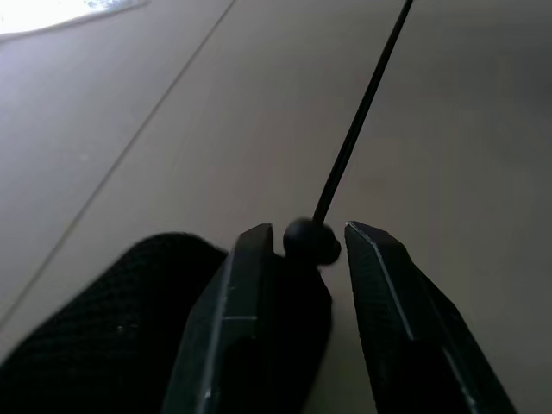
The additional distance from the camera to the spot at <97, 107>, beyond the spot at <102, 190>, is 0.06 metres.
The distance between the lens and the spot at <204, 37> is 0.31 metres.
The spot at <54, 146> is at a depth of 0.27 metres.
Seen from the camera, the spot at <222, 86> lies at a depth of 0.26 metres.
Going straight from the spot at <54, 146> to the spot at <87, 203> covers 0.08 metres.
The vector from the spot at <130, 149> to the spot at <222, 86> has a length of 0.08 metres.
